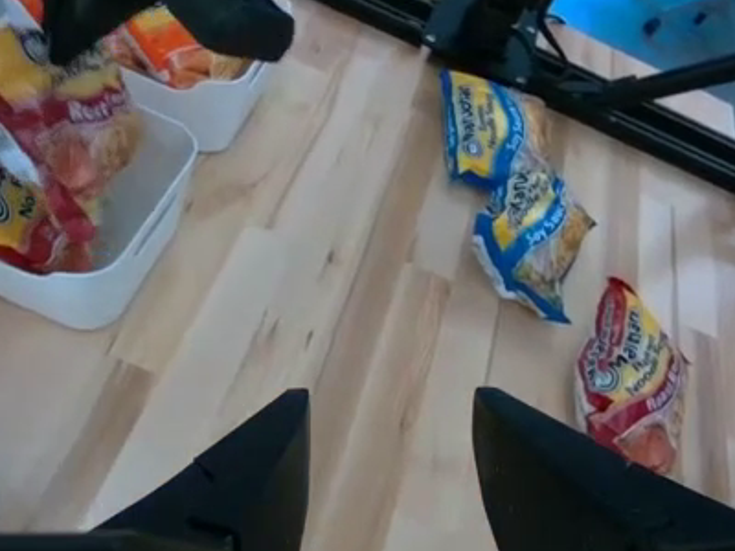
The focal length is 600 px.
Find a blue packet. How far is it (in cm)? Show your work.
Position in the image: (484, 107)
Edge pixels: (446, 131), (524, 127)
Apparent size = sqrt((524 - 446)^2 + (131 - 127)^2) = 78 px
Real size ≈ 7.6 cm
Distance from the camera = focal length * real size / apparent size = 600 * 7.6 / 78 = 58.5 cm
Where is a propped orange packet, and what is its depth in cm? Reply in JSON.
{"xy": [50, 114], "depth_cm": 29.8}
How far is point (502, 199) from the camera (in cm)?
47.7
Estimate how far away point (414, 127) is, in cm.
59.1
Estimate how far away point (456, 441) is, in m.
0.428
